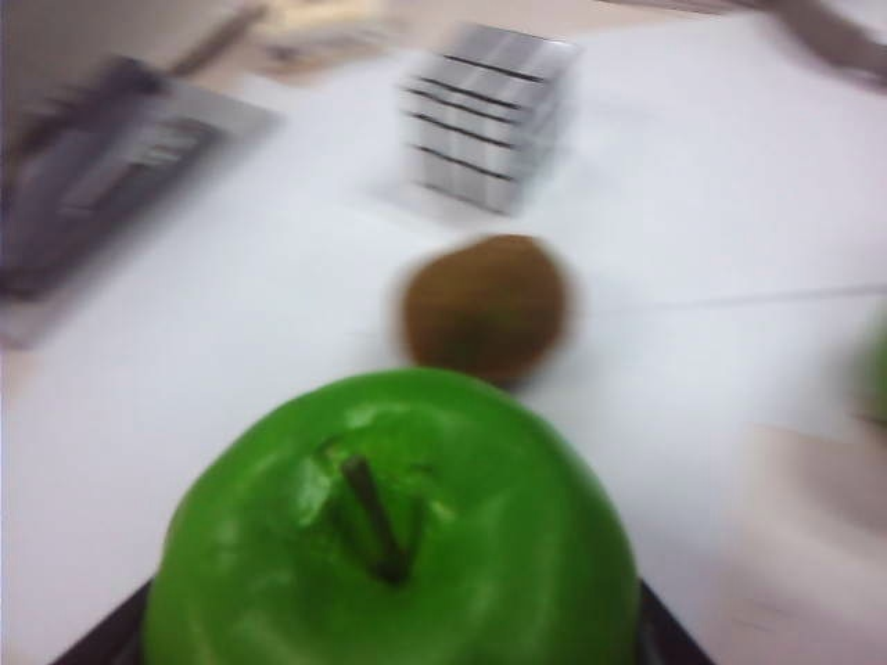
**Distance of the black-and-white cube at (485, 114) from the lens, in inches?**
I'd estimate 10.6 in.

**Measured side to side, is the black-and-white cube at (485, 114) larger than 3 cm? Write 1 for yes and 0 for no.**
1

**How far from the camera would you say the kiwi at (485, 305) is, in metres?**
The depth is 0.225 m.

